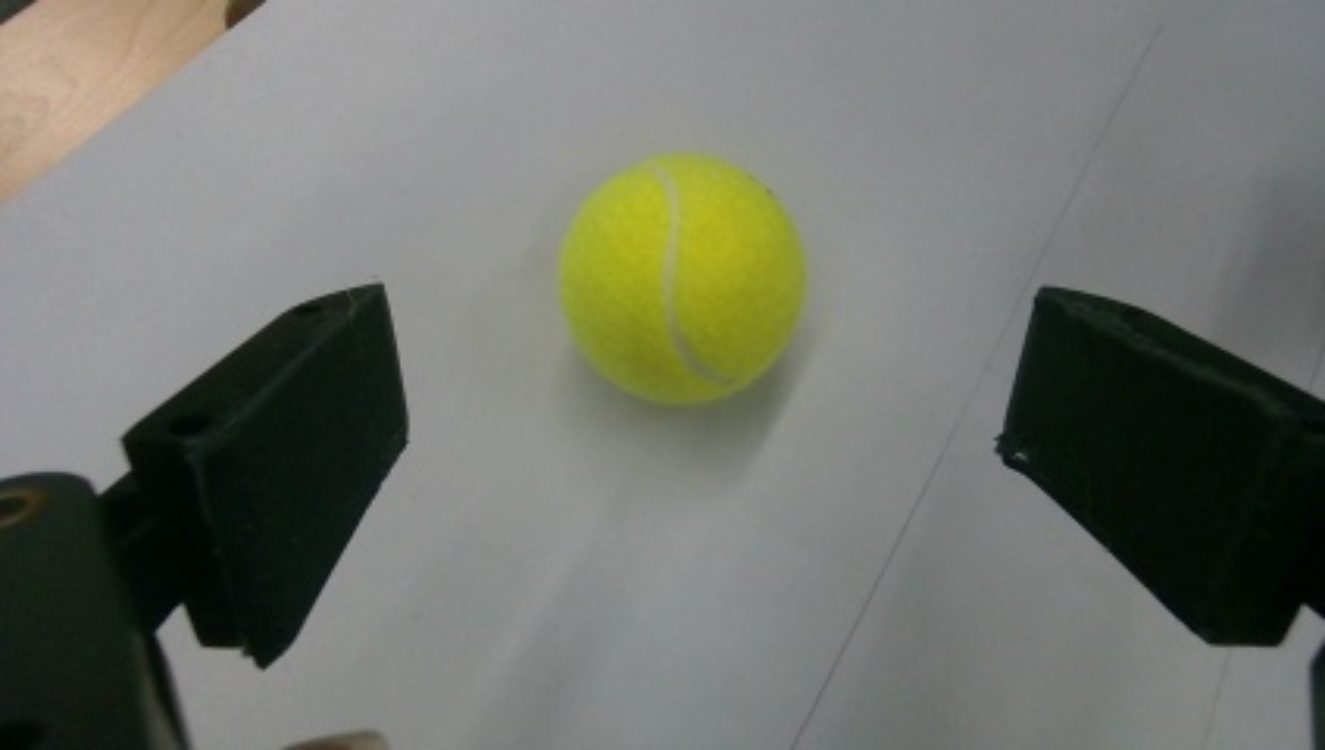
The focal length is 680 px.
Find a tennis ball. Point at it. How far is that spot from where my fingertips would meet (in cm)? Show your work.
Where the fingertips would meet: at (692, 346), depth: about 10.8 cm
Tennis ball: at (682, 279), depth: about 15.5 cm
Ahead = object depth - fingertip depth = 15.5 - 10.8 = 4.7 cm
Right of the fingertips: about 0.0 cm
Down from the fingertips: about -1.7 cm
Straight-line distance = sqrt(ahead^2 + right^2 + down^2) = sqrt(4.7^2 + 0.0^2 + (-1.7)^2) = 5.0 cm
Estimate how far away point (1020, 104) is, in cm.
26.3
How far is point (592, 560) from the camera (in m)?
0.189
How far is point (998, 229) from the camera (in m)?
0.239
